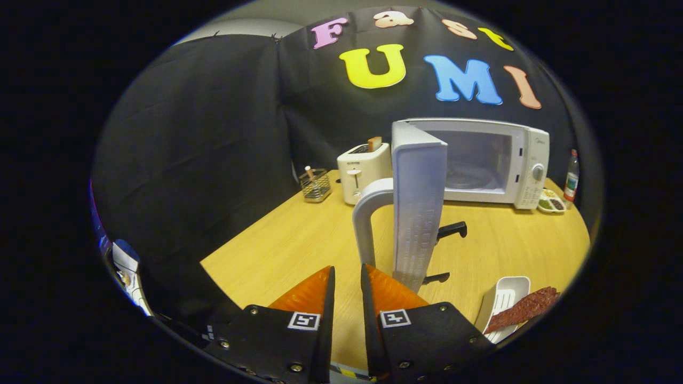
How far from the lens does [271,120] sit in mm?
791

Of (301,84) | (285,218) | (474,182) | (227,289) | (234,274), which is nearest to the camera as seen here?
(227,289)

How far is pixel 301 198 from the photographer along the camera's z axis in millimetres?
660

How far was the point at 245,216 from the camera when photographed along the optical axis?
0.759 m

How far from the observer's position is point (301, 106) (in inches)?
31.03

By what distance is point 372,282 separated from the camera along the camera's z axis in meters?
0.112

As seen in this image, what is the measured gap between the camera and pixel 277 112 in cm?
80.9

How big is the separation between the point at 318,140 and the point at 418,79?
2.025ft

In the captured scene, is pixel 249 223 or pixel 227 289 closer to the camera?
pixel 227 289

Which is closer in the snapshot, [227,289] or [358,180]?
[227,289]

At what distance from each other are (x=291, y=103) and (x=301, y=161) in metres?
0.400

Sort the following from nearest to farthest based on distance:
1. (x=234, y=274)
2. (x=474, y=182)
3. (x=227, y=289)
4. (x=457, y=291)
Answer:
(x=457, y=291)
(x=227, y=289)
(x=234, y=274)
(x=474, y=182)

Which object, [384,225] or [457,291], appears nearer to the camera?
[457,291]

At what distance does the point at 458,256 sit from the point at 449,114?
0.672 metres

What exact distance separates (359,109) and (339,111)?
0.102 meters

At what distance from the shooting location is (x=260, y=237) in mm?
455

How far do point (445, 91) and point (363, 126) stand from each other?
0.442 meters

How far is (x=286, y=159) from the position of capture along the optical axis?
929 mm

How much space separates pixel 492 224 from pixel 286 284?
0.469 m

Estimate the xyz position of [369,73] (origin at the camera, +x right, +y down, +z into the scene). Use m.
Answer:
(0.104, -0.654, 0.592)

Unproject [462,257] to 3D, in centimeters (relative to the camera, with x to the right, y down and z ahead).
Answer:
(21.4, 12.4, 25.2)

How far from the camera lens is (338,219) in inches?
18.51

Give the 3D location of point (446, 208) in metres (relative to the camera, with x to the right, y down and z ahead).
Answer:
(0.260, 0.029, 0.404)
